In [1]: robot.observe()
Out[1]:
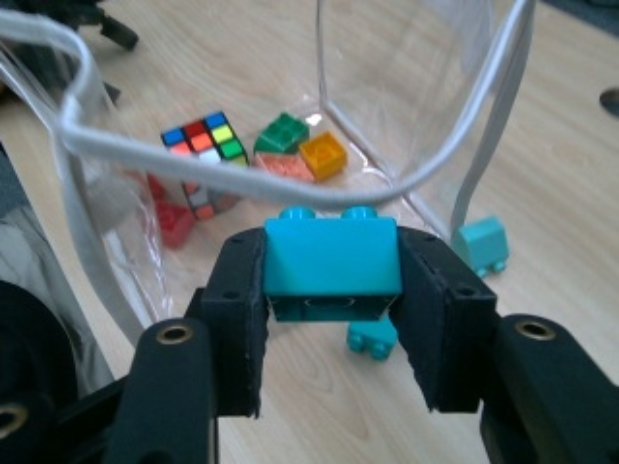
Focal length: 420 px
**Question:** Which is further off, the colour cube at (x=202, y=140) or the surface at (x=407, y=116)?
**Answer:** surface at (x=407, y=116)

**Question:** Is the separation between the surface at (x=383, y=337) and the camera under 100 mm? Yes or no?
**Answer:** No.

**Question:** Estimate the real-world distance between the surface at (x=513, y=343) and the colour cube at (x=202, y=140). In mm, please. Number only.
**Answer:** 307

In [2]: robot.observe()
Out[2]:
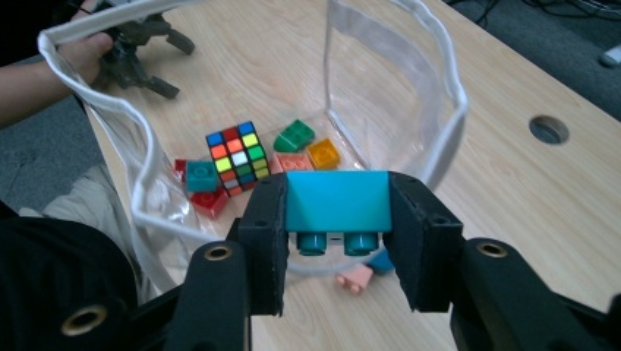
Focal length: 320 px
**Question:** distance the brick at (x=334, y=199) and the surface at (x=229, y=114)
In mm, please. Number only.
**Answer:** 382

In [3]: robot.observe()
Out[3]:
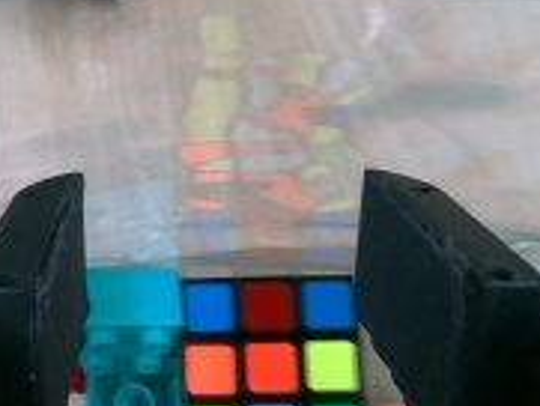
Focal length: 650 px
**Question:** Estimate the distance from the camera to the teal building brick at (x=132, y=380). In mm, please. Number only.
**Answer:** 208

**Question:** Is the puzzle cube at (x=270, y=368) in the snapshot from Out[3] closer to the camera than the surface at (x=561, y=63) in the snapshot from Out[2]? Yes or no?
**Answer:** Yes.

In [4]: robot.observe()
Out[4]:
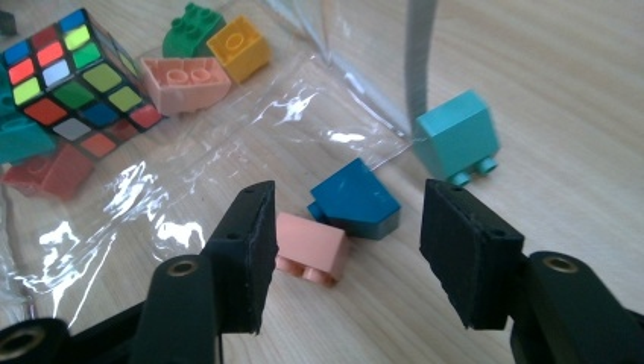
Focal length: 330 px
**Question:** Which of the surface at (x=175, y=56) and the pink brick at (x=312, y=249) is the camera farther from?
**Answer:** surface at (x=175, y=56)

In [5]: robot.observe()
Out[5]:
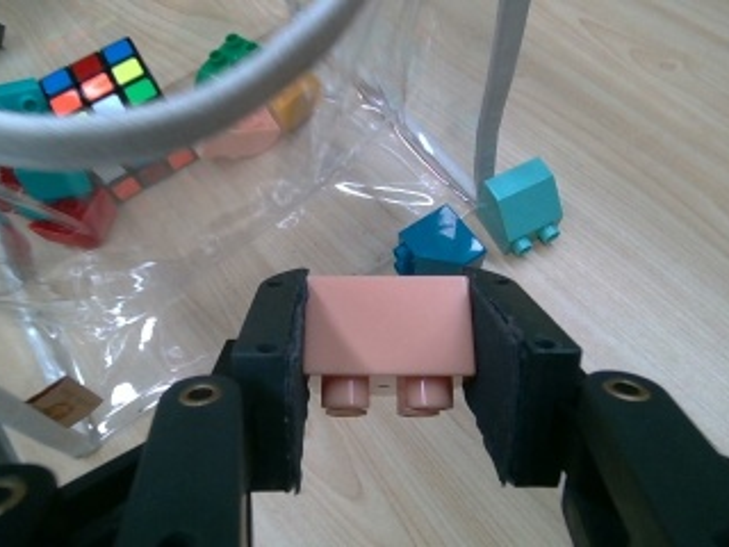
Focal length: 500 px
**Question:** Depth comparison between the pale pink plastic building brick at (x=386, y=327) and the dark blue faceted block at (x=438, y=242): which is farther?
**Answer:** dark blue faceted block

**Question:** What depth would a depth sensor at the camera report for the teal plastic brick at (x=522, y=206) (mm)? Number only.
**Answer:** 244

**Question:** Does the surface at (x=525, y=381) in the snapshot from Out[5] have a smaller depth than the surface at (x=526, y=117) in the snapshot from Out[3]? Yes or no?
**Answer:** Yes.

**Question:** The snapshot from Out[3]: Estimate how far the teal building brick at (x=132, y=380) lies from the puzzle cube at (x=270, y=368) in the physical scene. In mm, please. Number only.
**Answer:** 46

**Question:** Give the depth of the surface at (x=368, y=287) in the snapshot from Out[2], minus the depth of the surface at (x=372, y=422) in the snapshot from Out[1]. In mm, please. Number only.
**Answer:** 56

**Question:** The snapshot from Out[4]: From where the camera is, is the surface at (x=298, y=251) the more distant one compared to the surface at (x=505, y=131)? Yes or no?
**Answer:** No.

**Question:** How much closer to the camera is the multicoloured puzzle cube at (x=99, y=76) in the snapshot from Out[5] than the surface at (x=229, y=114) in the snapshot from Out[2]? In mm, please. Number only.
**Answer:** 190

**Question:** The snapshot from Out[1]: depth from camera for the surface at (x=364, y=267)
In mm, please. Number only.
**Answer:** 95

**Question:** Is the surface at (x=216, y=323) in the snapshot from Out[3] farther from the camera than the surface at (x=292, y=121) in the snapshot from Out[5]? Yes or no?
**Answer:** No.

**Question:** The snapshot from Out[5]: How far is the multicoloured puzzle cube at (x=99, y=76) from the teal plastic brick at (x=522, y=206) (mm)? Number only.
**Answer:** 231

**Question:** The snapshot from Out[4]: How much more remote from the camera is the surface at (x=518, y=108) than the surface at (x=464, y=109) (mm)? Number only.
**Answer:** 30

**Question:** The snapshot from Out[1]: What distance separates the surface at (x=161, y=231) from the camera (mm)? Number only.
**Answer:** 332

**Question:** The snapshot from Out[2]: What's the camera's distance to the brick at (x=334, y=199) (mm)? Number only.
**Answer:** 97

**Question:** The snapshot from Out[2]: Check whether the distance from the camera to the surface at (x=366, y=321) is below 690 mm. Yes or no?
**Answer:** Yes.

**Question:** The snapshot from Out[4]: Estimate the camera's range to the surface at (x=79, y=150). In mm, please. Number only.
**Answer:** 212

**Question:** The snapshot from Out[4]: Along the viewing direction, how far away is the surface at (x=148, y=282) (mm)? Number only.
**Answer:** 184

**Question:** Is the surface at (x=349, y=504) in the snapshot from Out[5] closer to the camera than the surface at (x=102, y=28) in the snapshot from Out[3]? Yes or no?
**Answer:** Yes.

